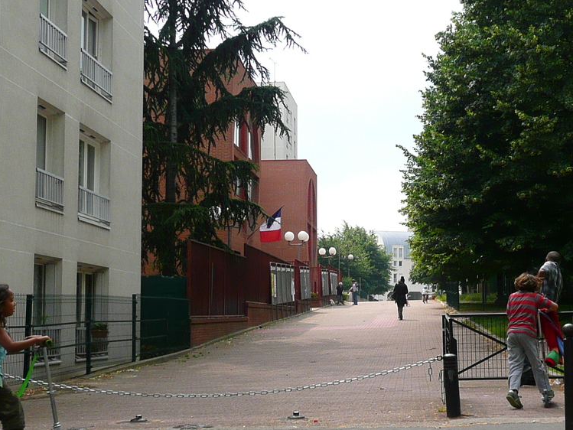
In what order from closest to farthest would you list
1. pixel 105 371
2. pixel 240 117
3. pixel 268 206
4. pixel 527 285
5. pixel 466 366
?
1. pixel 527 285
2. pixel 466 366
3. pixel 105 371
4. pixel 240 117
5. pixel 268 206

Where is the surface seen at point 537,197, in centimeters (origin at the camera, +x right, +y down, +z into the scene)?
(628, -43, 2119)

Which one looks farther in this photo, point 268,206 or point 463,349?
point 268,206

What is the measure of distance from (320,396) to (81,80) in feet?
33.7

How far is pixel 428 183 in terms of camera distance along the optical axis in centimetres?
2396

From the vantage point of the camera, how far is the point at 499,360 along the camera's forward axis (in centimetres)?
1281

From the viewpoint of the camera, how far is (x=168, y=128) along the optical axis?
1107 inches

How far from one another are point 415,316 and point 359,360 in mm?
22939

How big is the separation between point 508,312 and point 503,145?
12635 mm

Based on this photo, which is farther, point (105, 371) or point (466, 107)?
point (466, 107)

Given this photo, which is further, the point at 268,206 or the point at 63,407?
the point at 268,206

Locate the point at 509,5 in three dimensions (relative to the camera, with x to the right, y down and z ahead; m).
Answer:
(5.96, -5.61, 22.83)

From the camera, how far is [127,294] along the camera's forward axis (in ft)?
72.7

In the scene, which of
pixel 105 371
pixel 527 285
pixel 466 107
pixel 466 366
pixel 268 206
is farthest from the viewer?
pixel 268 206

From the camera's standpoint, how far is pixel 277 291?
40356 millimetres

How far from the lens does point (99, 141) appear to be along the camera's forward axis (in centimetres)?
2100

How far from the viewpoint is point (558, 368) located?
10706 mm

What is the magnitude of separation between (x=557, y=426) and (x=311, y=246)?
6466cm

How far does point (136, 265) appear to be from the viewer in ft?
74.7

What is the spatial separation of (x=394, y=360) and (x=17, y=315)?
7.44 meters

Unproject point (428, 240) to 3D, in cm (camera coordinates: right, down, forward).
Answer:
(442, 80, 2651)

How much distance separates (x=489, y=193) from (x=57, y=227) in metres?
10.9

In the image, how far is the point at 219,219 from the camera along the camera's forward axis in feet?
91.6
